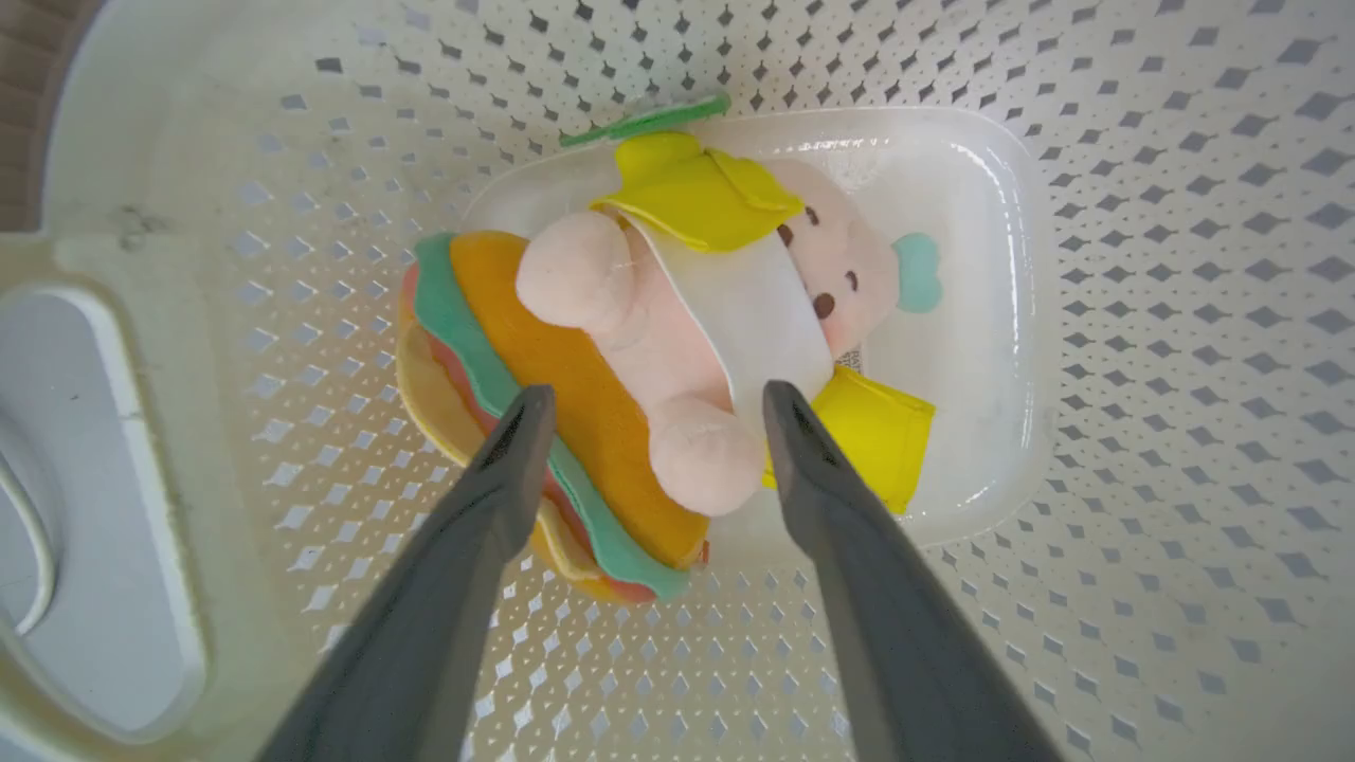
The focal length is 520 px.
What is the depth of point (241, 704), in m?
0.116
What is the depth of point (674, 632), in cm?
20.0
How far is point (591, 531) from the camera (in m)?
0.152
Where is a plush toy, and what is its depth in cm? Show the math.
Location: (722, 271)
Endpoints: (687, 508), (766, 162)
Size in pixels = √((766 − 687)² + (508 − 162)²) = 355 px
Real size ≈ 11.5 cm
Distance = focal length × real size ÷ size in pixels = 520 × 11.5 ÷ 355 = 16.8 cm
